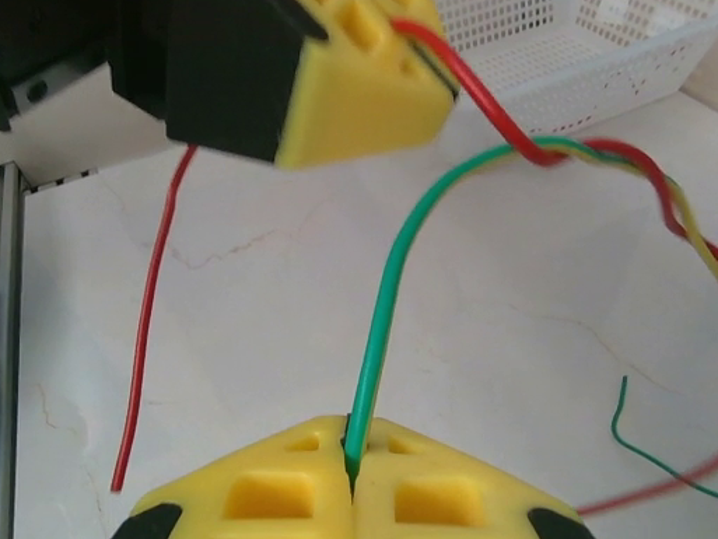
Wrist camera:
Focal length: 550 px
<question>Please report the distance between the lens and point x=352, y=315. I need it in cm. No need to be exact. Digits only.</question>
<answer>44</answer>
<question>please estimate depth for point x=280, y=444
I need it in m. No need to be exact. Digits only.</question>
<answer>0.08</answer>
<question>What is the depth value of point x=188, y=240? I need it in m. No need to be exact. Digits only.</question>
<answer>0.51</answer>
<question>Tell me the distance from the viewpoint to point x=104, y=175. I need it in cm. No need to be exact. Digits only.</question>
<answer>60</answer>
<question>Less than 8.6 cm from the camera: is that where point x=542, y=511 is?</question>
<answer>yes</answer>
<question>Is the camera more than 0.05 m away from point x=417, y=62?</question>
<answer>yes</answer>
